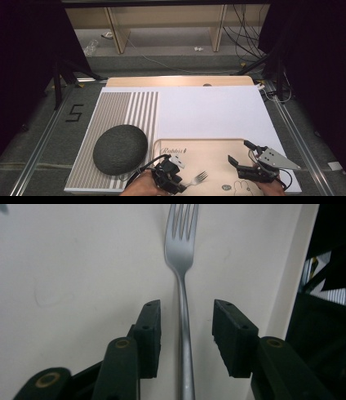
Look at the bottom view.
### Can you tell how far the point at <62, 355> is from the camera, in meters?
~0.104 meters.

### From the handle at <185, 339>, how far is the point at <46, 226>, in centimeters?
~11.8 centimeters.

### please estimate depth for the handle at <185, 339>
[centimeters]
~12.7 centimeters.

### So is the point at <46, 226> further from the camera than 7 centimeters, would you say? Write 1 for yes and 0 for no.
1

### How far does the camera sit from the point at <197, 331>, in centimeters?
~13.3 centimeters.

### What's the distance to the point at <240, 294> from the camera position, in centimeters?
~14.9 centimeters.

